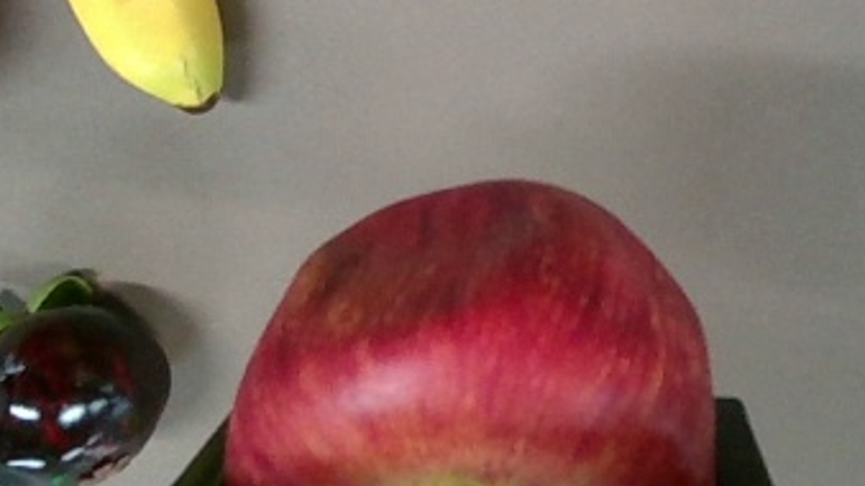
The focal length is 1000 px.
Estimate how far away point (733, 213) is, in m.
0.312
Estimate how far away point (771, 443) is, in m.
0.340
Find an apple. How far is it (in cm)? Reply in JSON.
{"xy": [472, 438], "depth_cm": 11.5}
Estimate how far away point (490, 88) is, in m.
0.303
